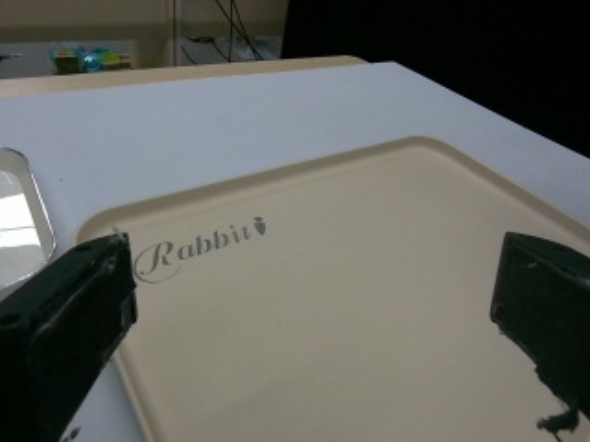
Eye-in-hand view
[request] Find out if the spot at 187,260 is farther than 0.1 m from the camera
[reply] yes
[request] What's the depth of the spot at 211,365 in this frame, in m? No need to be exact.
[reply] It's about 0.21 m away.
[request] Is the spot at 93,249 located more distant from the camera compared to the spot at 216,196?
[reply] no
[request] Camera-to-spot at 531,348 range, in m? No need to be exact.
[reply] About 0.08 m.
[request] What's the depth of the spot at 316,382 in this frame, in m? No need to be exact.
[reply] Roughly 0.21 m.
